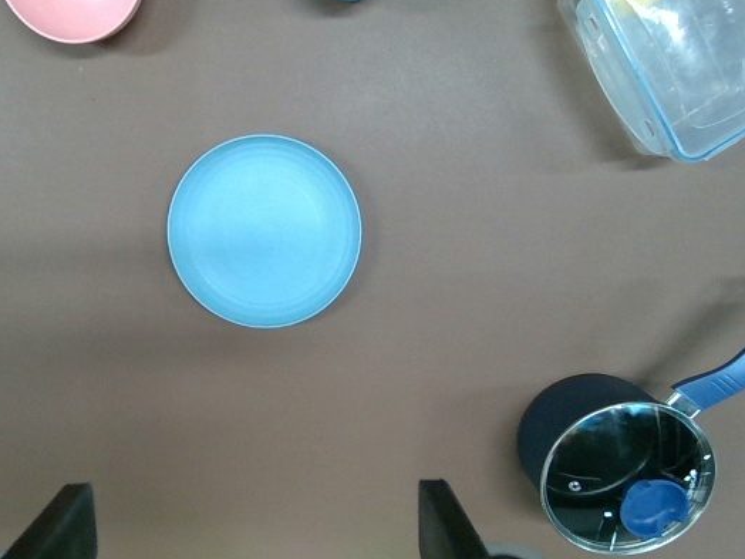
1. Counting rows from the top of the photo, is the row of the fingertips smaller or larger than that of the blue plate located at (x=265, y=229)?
larger
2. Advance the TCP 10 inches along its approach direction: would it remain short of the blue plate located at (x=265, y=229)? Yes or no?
yes
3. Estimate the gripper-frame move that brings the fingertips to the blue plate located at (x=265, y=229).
left: 0.7 inches / up: 2.8 inches / forward: 17.0 inches
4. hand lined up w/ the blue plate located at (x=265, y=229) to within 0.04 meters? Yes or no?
no
